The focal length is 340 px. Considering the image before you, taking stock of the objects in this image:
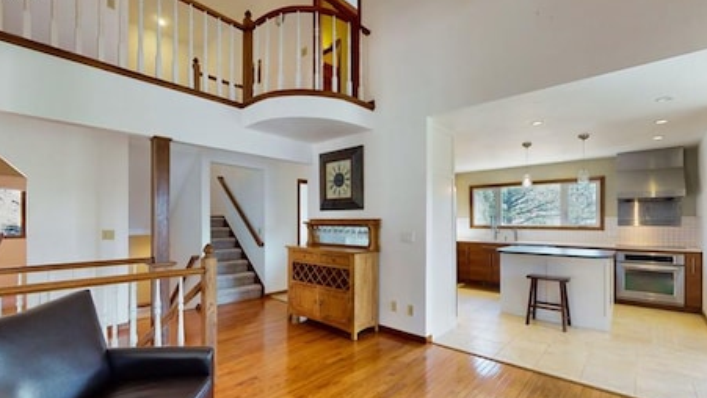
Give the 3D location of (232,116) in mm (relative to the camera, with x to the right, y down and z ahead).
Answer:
(-1365, -904, 3896)

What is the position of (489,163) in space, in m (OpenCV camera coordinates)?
(2.53, -0.62, 6.54)

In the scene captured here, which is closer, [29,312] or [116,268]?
[29,312]

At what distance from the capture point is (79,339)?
1699 mm

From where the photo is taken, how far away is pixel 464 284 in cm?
683

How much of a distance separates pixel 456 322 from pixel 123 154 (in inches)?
183

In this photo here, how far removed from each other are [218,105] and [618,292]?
6.30 metres

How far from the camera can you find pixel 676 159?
5.01 metres

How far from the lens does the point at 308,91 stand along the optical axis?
11.9 feet

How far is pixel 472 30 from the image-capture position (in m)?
3.49

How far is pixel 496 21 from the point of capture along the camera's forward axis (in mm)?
3328

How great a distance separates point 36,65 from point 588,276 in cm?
579

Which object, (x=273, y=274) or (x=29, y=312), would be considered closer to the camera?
(x=29, y=312)

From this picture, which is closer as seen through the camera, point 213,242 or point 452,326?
point 452,326

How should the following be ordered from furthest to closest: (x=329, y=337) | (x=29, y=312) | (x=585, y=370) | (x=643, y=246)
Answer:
(x=643, y=246), (x=329, y=337), (x=585, y=370), (x=29, y=312)

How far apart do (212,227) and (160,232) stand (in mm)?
3561

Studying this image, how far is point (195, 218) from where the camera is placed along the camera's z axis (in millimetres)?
5387

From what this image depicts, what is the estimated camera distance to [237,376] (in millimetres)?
2781

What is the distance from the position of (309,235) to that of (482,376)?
2.76 m

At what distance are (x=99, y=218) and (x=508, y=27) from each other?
15.7 ft

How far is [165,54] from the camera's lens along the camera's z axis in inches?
269

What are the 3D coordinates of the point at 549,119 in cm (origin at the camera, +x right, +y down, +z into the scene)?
(213, -84, 388)

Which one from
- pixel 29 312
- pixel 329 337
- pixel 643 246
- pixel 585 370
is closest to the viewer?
pixel 29 312
